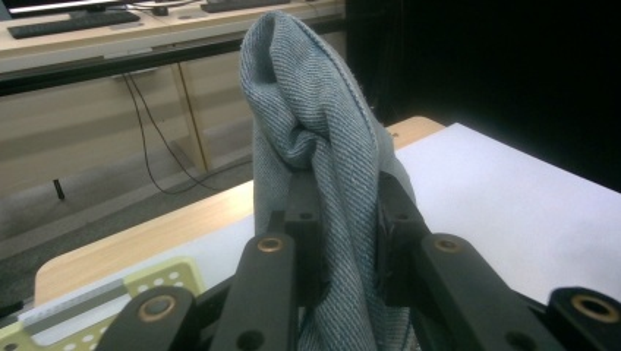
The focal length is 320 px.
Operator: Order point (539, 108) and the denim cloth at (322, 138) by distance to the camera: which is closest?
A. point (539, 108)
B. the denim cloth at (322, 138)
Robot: B
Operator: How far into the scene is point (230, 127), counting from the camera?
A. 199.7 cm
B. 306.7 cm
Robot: A
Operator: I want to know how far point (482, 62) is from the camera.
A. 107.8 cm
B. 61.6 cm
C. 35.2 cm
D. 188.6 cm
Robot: A
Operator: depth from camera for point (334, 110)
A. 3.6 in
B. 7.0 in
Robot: A
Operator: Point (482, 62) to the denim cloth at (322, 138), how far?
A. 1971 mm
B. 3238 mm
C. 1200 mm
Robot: C
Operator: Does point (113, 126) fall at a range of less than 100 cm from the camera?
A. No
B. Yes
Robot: A
